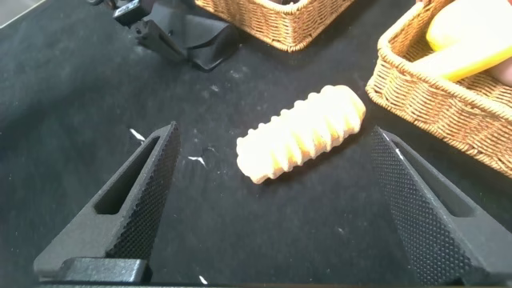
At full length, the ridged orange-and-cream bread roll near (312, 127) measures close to 14.5cm.
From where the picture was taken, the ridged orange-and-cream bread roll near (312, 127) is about 26.4cm away.
